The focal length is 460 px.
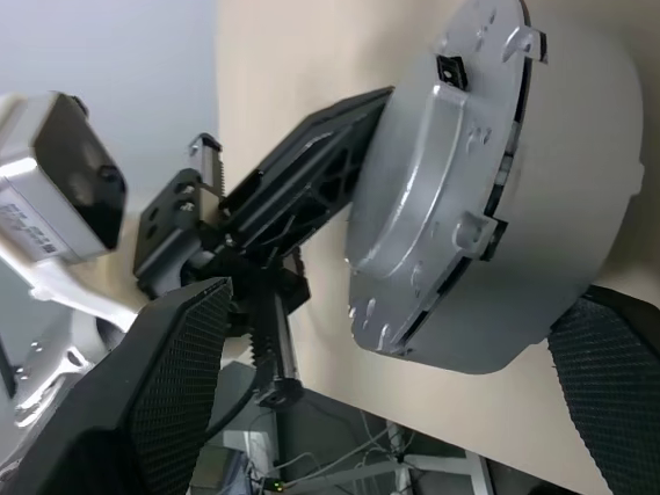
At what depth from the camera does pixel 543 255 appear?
3.07 inches

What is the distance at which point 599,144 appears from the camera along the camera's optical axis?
75mm

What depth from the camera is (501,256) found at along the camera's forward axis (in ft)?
0.253

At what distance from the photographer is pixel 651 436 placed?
0.065 m

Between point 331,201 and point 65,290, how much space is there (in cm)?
7.8

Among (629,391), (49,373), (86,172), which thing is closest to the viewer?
(629,391)

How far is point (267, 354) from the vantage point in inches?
5.52

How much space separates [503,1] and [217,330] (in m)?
0.080

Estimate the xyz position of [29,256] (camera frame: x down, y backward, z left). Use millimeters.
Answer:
(2, -118, 78)

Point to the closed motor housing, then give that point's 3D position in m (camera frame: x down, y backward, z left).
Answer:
(508, 181), at (-0.010, -0.072, -0.028)

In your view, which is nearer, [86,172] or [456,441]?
[86,172]

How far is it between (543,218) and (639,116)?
2.5cm

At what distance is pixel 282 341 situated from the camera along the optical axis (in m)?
0.142

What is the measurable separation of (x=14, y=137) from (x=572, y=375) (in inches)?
5.17

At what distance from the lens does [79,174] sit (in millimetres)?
123

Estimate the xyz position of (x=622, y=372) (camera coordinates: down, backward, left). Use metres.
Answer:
(0.019, -0.071, -0.045)

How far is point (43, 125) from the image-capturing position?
113 mm
